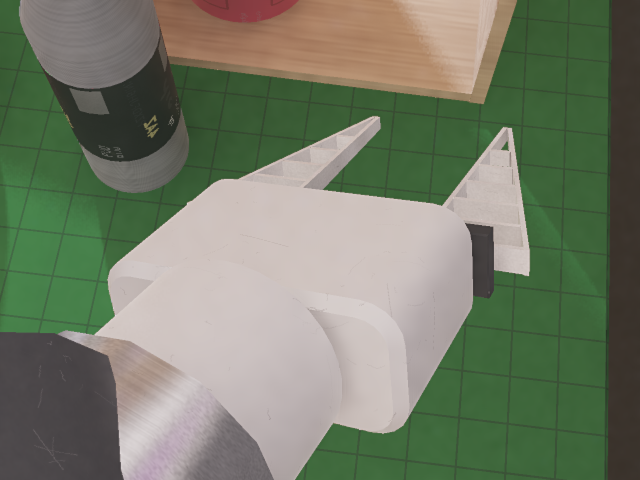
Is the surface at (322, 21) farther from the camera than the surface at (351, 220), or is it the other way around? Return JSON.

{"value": "surface at (322, 21)"}

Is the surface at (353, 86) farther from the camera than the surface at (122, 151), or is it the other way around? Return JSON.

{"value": "surface at (353, 86)"}

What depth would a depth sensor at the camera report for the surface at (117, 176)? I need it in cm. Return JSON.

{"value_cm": 52.7}

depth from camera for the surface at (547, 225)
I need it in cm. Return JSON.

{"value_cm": 54.0}

